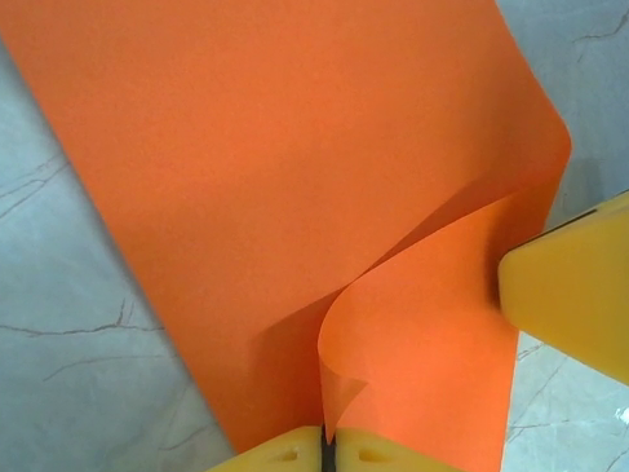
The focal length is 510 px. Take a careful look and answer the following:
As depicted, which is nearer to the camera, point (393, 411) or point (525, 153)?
point (393, 411)

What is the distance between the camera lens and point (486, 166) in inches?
4.46

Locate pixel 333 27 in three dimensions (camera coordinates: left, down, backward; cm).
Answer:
(-0.4, -4.0, -9.9)

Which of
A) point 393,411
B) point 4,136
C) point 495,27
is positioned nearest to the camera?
point 4,136

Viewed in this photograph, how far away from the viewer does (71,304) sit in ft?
0.255

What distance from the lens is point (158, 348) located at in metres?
0.083

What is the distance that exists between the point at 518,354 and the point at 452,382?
23mm

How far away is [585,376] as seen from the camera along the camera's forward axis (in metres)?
0.125

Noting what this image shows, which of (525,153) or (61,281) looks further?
(525,153)

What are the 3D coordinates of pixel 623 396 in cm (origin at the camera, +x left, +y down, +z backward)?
(-8.3, 4.3, -13.1)

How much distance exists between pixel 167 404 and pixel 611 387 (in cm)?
11.3

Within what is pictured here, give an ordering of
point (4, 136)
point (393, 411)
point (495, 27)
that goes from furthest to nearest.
point (495, 27)
point (393, 411)
point (4, 136)

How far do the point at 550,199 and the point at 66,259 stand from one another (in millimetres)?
105

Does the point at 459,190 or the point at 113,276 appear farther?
the point at 459,190

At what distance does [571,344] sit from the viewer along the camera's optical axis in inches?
3.59

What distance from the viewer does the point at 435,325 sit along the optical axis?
0.339 ft

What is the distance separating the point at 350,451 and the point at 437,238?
0.048 m

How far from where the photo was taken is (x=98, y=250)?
8.0 cm

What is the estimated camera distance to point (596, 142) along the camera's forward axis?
132 mm

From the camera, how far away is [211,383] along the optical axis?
8.5 centimetres

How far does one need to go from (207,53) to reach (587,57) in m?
0.101

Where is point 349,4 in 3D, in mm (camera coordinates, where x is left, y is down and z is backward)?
(-7, -45, -101)

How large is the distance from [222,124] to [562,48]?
0.093 metres
